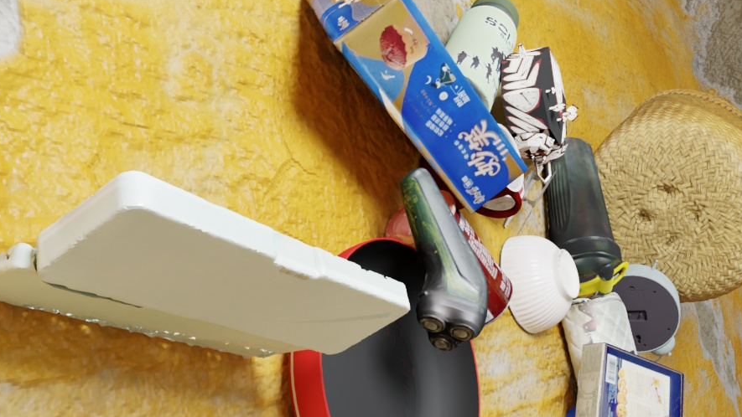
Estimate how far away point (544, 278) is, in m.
0.879
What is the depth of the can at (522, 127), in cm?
98.8
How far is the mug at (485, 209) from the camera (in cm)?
80.1
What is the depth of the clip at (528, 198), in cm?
92.1
